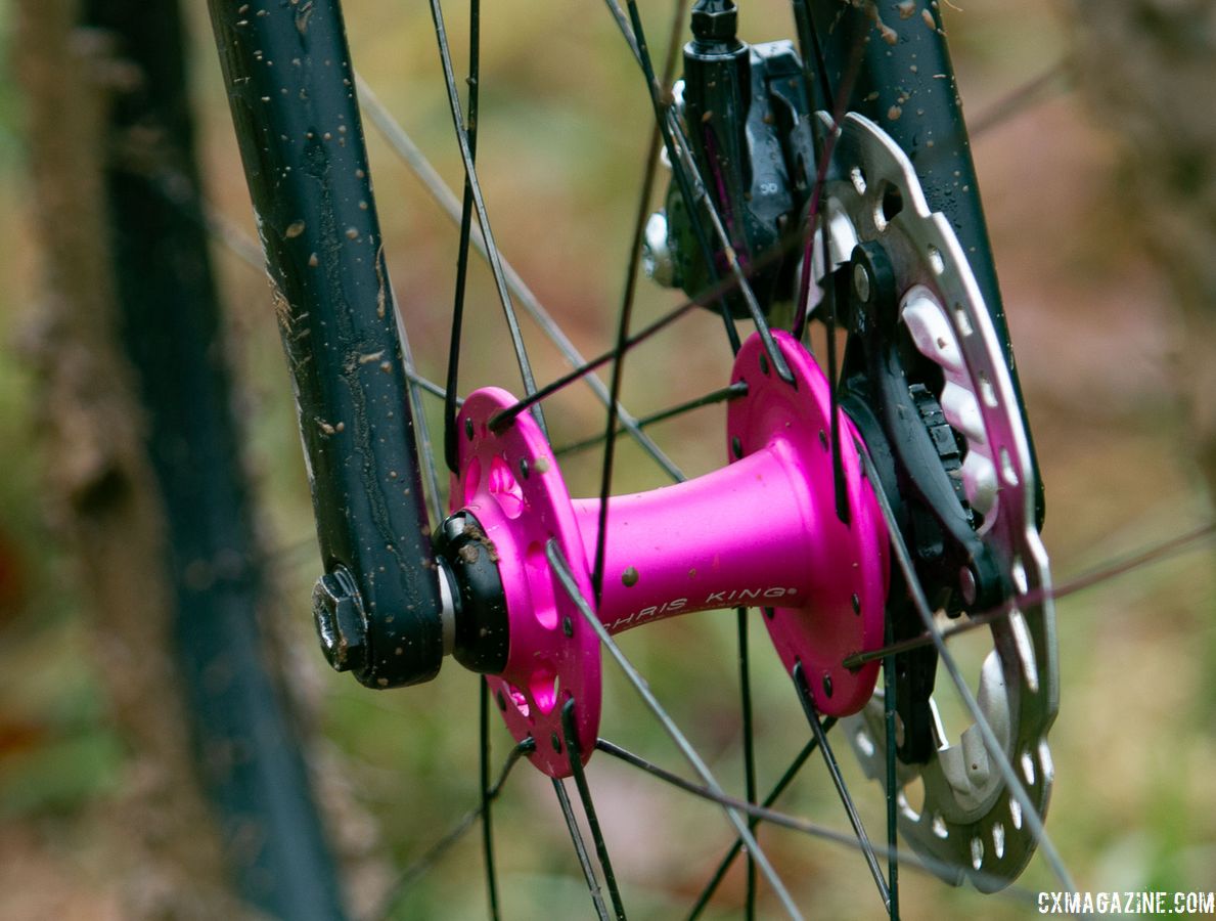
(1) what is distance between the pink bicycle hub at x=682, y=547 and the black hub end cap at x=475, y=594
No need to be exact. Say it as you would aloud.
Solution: Forty millimetres
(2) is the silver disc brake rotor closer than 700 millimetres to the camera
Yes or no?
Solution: Yes
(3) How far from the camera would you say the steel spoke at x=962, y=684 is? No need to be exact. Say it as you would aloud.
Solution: Three hundred seventy-eight millimetres
